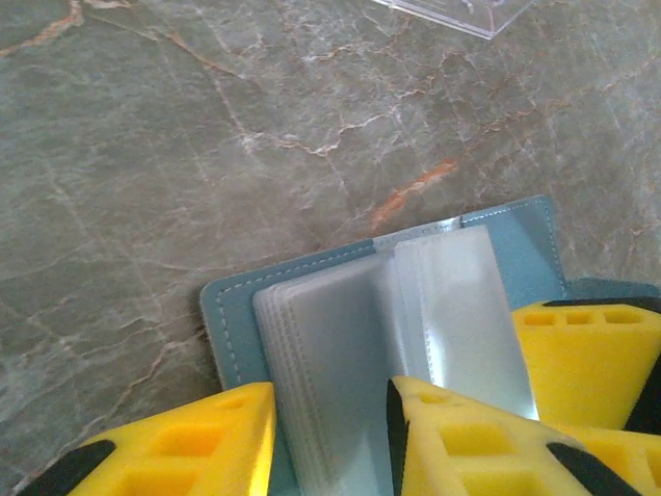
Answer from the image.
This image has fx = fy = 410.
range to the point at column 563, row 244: 20.5 cm
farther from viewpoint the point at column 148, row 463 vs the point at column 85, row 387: The point at column 85, row 387
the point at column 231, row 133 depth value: 11.9 cm
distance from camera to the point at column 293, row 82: 13.3 cm
